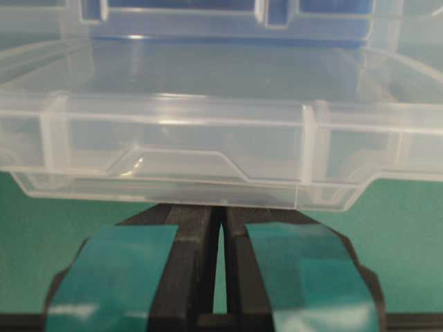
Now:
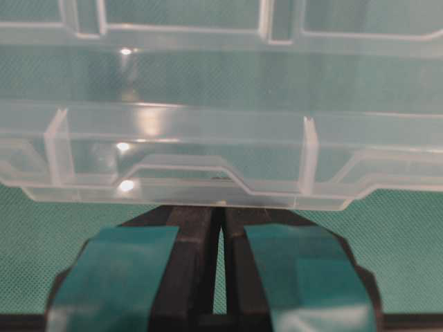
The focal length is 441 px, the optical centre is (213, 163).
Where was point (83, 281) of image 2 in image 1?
on the gripper
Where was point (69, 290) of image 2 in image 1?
on the gripper
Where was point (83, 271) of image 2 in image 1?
on the gripper
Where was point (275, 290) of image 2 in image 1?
on the gripper
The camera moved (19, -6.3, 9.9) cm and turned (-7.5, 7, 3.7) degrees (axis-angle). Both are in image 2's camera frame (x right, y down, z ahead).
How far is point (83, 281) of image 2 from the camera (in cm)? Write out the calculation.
Match in image 1: it moves with the camera, so can't triangulate
Depth by eye ≈ 7.2 cm
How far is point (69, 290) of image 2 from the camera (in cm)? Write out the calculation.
Match in image 1: it moves with the camera, so can't triangulate
Depth by eye ≈ 7.0 cm
